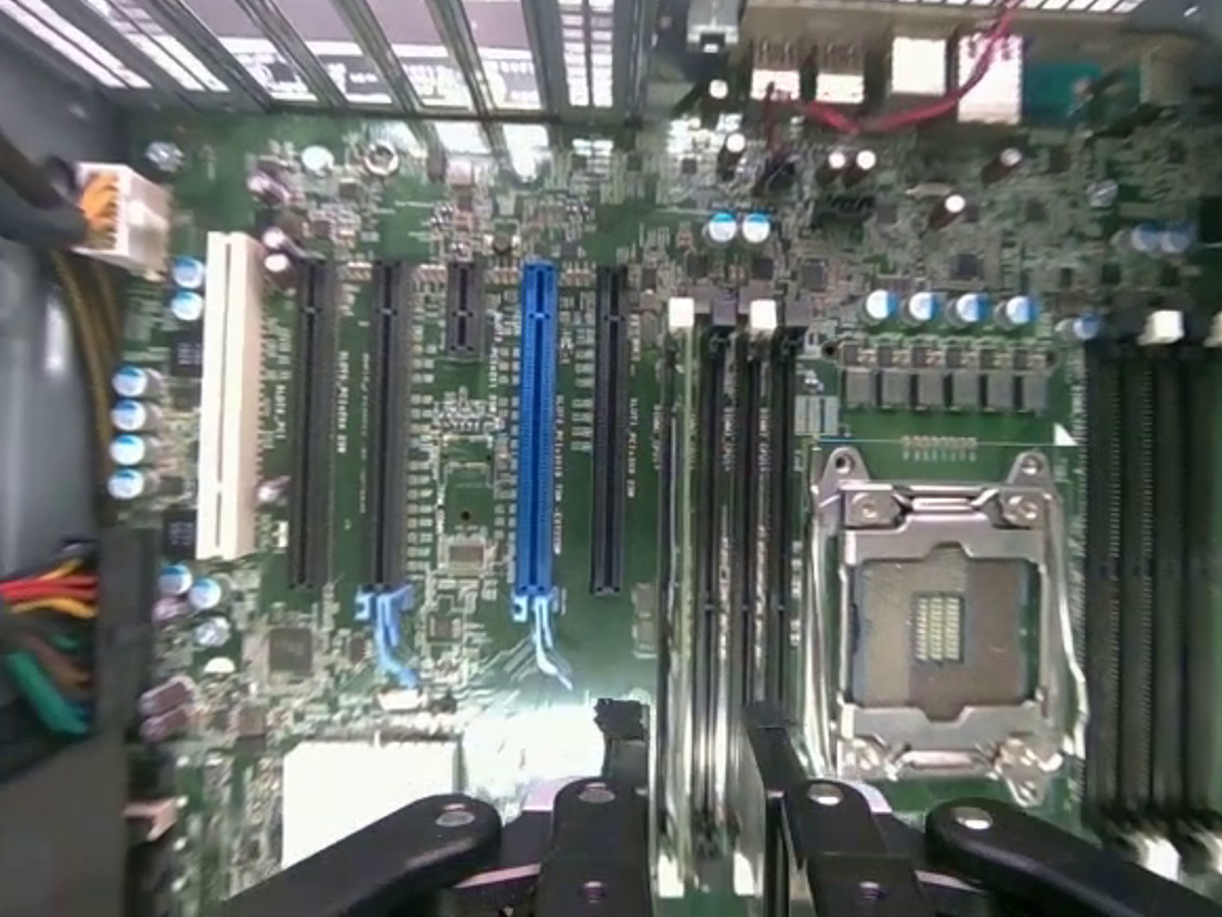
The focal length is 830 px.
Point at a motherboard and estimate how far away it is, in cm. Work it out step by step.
Position in the image: (701, 421)
Opposite edges: (125, 518), (1221, 498)
Size in the image = √((1221 − 125)² + (518 − 498)²) = 1096 px
Real size ≈ 31.8 cm
Distance = focal length × real size ÷ size in the image = 830 × 31.8 ÷ 1096 = 24.1 cm
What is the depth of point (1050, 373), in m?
0.247
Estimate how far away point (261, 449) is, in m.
0.232
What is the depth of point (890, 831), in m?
0.104
